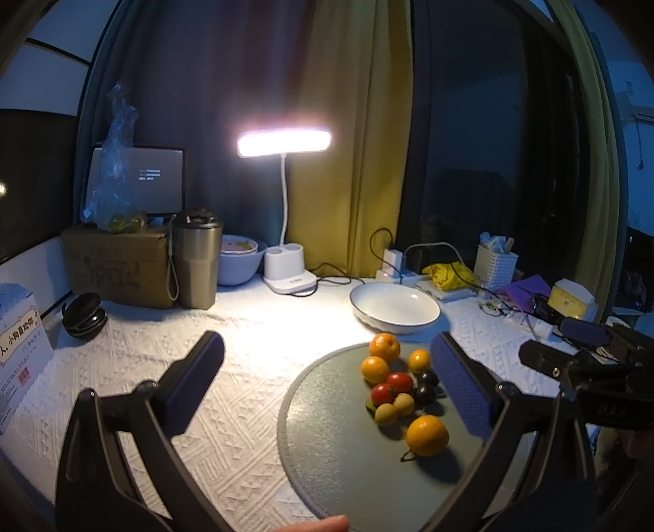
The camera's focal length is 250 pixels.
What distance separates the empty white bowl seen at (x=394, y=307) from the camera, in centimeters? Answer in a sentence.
Along the camera's viewing axis, the empty white bowl seen at (x=394, y=307) is 48.4cm out.
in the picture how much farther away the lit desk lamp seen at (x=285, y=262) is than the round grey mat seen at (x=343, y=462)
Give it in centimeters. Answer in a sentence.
The camera's distance to the lit desk lamp seen at (x=285, y=262) is greater than its distance to the round grey mat seen at (x=343, y=462) by 35.8cm.
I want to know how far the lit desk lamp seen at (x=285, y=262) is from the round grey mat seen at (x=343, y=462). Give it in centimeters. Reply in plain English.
Straight-line distance, the lit desk lamp seen at (x=285, y=262) to the round grey mat seen at (x=343, y=462): 41.7cm.
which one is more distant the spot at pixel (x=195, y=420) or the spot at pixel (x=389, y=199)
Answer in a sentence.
Checking the spot at pixel (x=195, y=420) against the spot at pixel (x=389, y=199), the farther from the camera turns out to be the spot at pixel (x=389, y=199).
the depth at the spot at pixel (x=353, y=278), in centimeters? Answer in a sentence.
The range from the camera to the spot at pixel (x=353, y=278) is 63.4cm.
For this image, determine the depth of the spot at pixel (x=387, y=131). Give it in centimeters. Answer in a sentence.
In camera coordinates, the spot at pixel (x=387, y=131) has a depth of 48.6cm.
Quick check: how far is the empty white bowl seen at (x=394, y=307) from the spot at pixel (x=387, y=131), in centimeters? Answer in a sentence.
The distance of the empty white bowl seen at (x=394, y=307) from the spot at pixel (x=387, y=131) is about 38.0cm.
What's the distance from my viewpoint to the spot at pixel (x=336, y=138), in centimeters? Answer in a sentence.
The spot at pixel (x=336, y=138) lies at roughly 47.2cm from the camera.
